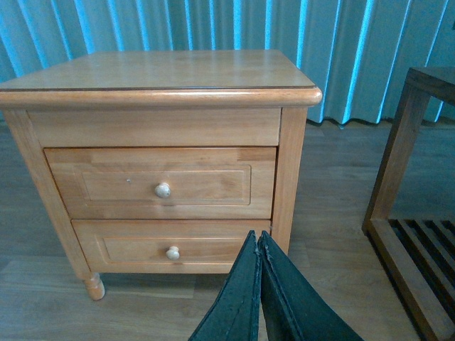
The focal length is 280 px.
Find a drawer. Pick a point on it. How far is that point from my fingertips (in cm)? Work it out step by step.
Where the fingertips would meet: pixel (250, 237), depth ~ 10.0 cm
Drawer: pixel (103, 182), depth ~ 47.7 cm
Ahead = object depth - fingertip depth = 47.7 - 10.0 = 37.7 cm
Right of the fingertips ~ -21.9 cm
Down from the fingertips ~ -0.7 cm
Straight-line distance = sqrt(ahead**2 + right**2 + down**2) = sqrt(37.7**2 + (-21.9)**2 + (-0.7)**2) = 43.6 cm
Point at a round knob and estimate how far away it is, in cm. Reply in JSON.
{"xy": [173, 253], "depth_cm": 53.9}
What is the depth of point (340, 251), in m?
0.764
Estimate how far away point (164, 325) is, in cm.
60.5
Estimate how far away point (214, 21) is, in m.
1.233
